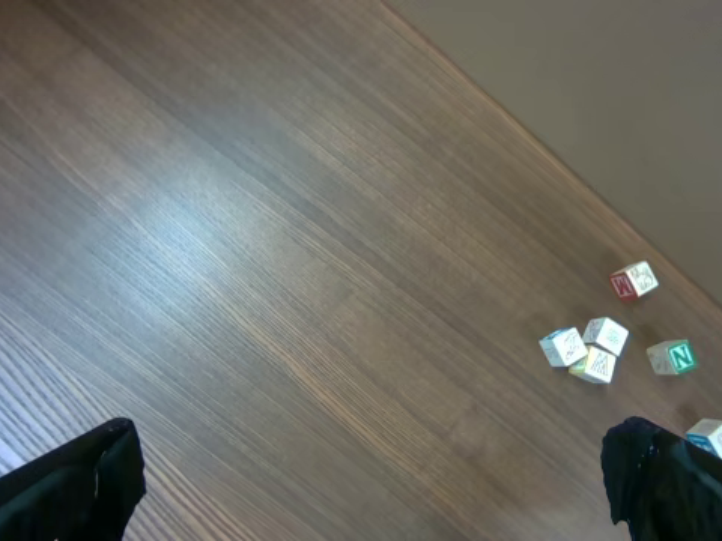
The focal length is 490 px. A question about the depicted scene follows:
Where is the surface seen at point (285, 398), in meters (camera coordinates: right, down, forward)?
(-0.070, 0.119, 0.455)

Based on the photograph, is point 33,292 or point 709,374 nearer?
point 33,292

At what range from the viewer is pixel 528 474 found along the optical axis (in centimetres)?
47.5

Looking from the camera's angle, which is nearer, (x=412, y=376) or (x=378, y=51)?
(x=412, y=376)

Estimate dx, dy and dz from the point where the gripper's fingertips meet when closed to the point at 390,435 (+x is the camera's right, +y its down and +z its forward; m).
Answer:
(0.025, 0.122, 0.367)

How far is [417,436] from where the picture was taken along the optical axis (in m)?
0.466

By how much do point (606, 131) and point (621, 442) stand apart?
1.636 ft

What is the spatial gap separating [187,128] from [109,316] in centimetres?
19.8

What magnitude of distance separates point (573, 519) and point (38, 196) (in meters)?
0.599

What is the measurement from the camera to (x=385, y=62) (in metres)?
0.555

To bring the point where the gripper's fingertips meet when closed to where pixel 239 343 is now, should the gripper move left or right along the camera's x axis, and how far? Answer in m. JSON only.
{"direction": "left", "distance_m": 0.115}

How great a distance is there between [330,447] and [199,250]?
22.3 cm

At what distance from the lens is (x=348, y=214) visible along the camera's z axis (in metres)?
0.505

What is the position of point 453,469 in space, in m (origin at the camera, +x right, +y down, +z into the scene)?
(0.089, 0.192, 0.464)

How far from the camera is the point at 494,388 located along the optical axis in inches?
19.25

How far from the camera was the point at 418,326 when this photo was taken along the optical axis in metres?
0.491

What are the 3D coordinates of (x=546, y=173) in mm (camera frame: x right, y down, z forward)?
(216, -113, 557)

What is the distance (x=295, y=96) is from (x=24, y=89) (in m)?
0.258

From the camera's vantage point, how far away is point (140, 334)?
447 mm

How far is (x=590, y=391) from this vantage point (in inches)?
19.88

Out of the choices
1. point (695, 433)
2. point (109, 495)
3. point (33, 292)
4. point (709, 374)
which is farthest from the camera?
point (709, 374)

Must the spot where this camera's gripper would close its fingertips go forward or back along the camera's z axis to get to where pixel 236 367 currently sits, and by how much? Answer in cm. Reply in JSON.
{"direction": "forward", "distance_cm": 35.9}

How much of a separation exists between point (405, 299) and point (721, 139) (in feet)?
1.090

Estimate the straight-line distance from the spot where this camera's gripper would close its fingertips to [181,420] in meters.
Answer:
0.391

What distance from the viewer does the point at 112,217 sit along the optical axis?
0.467 metres

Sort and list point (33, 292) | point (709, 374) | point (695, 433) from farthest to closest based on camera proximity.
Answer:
1. point (709, 374)
2. point (695, 433)
3. point (33, 292)
